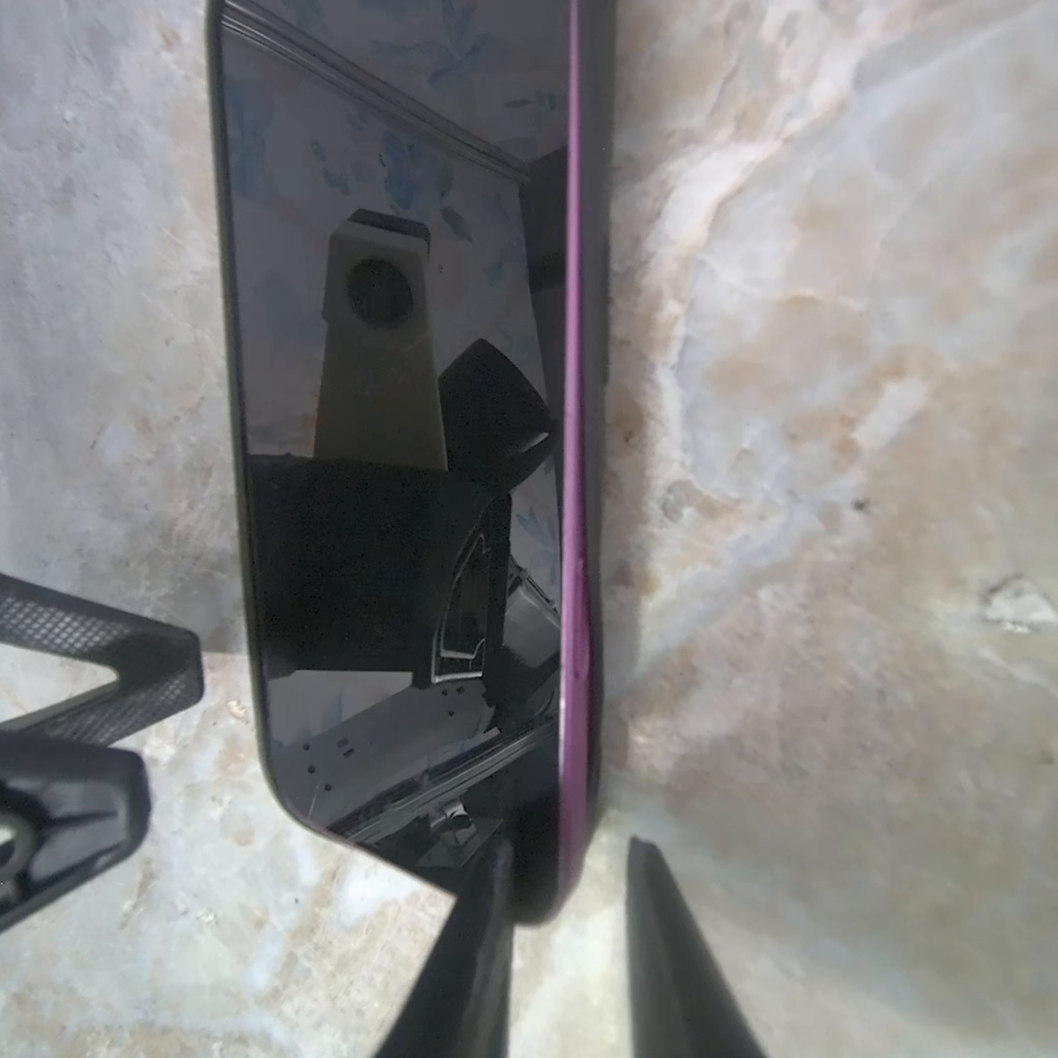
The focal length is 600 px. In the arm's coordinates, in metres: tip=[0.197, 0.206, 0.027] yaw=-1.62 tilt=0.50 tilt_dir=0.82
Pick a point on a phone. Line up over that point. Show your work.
Phone: at (409, 118)
Spot straight below the gripper: (583, 842)
Gap right in the picture ≈ -0.028 m
Gap up in the picture ≈ 0.110 m
Picture right, in the arm's axes = (cos(yaw), sin(yaw)) = (cos(-1.62), sin(-1.62)) = (-0.049, -0.999)
Picture up, in the arm's axes = (-sin(yaw), cos(yaw)) = (0.999, -0.049)
Move = gap right · picture right + gap up · picture up = -0.028 · (-0.049, -0.999) + 0.110 · (0.999, -0.049) = (0.111, 0.023) m
Target = tip + move = (0.197, 0.206) + (0.111, 0.023) = (0.308, 0.229) m
Length of the move = √(0.111² + 0.023²) = 0.113 m
Already lined up (within 0.02 m)? 0.113 ≥ 0.02, so no
